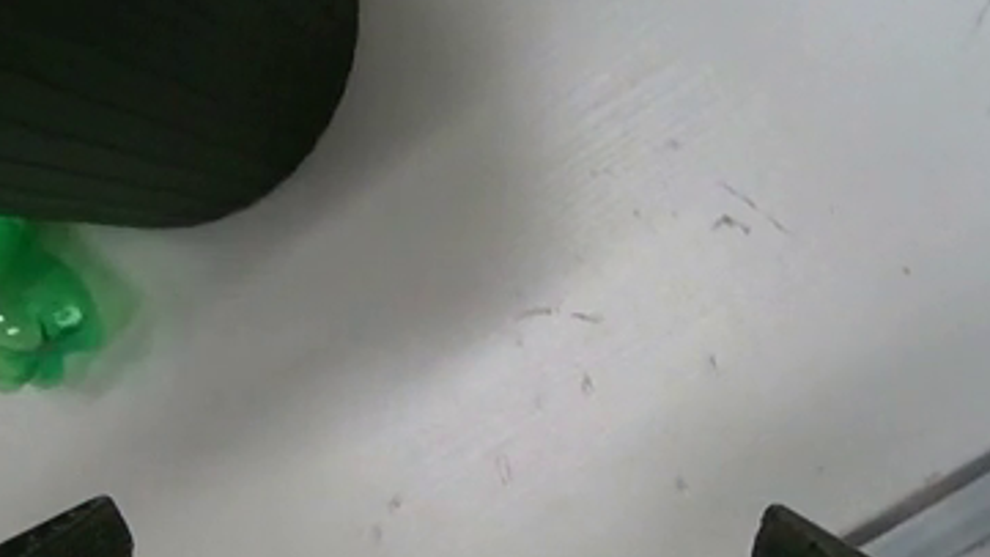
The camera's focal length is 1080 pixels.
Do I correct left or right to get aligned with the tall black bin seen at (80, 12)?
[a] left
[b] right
[a] left
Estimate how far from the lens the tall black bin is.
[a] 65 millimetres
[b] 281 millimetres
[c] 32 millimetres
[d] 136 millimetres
[b] 281 millimetres
